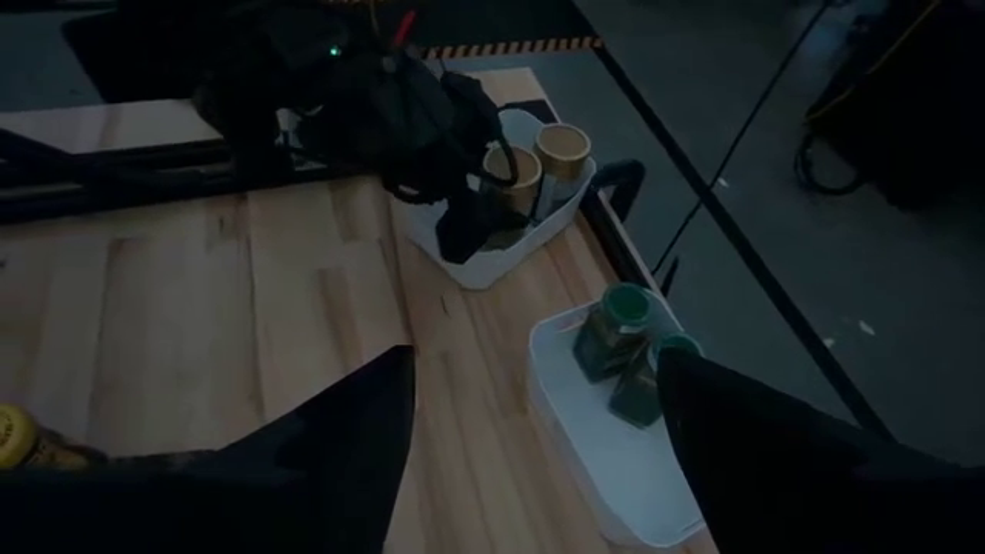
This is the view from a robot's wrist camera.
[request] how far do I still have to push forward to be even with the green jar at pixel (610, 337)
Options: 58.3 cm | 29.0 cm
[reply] 29.0 cm
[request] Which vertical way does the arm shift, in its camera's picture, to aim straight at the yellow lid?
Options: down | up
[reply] down
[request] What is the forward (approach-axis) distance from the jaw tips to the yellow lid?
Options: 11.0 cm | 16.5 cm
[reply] 16.5 cm
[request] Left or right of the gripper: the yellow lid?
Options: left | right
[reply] left
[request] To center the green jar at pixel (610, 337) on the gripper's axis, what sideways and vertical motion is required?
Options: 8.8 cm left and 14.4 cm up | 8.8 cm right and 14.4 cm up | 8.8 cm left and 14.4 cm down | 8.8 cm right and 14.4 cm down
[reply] 8.8 cm right and 14.4 cm down
